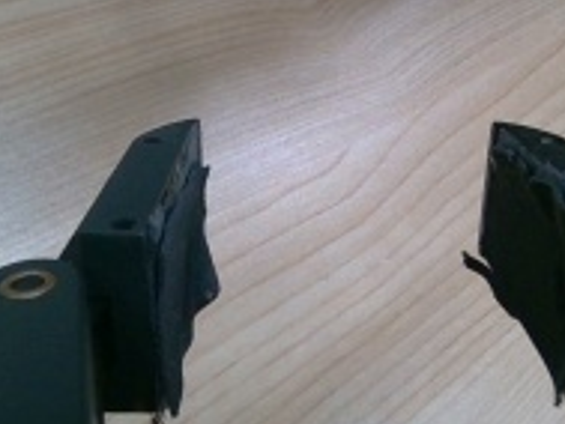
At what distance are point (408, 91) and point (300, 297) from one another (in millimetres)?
82

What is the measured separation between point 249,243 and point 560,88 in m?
0.140

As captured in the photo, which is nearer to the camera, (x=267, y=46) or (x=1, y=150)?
(x=1, y=150)

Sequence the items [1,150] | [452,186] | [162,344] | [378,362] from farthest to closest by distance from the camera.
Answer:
[452,186]
[378,362]
[1,150]
[162,344]

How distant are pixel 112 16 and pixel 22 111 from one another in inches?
1.58

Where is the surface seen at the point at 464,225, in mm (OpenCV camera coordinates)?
(59, 4, 213)

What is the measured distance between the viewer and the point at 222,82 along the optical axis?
0.643ft

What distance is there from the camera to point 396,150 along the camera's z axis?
21.1cm

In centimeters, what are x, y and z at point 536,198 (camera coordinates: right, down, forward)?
(3.5, -0.2, 8.8)

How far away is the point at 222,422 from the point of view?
17.2 cm

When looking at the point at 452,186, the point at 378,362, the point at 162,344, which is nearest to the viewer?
the point at 162,344

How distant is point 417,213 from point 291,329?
57 mm

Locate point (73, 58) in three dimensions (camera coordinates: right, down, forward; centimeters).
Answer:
(-6.0, -4.4, 18.2)

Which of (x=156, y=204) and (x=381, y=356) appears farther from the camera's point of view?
(x=381, y=356)

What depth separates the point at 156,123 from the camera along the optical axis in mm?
185

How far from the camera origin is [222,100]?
195mm

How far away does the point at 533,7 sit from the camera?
0.821 feet

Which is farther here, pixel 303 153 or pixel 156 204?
pixel 303 153

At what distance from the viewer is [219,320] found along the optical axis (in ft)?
0.583

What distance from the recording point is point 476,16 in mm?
239

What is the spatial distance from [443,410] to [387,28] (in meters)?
0.126

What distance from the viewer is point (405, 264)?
0.661 feet
